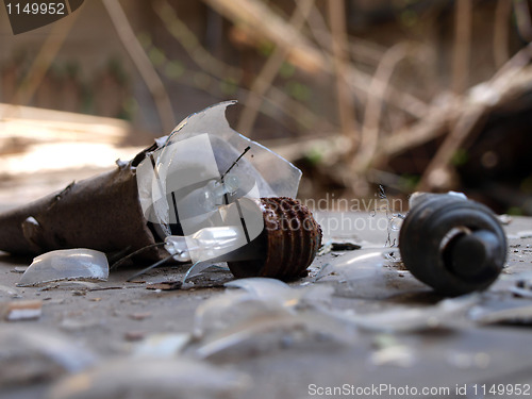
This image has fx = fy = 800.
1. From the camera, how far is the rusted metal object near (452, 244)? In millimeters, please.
Close to 229 mm.
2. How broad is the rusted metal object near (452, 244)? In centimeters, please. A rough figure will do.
Something like 3 cm.
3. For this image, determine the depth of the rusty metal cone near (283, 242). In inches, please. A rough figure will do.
Close to 11 in.
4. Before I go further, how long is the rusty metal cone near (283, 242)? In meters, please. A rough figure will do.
I'd put the rusty metal cone near (283, 242) at 0.03 m.
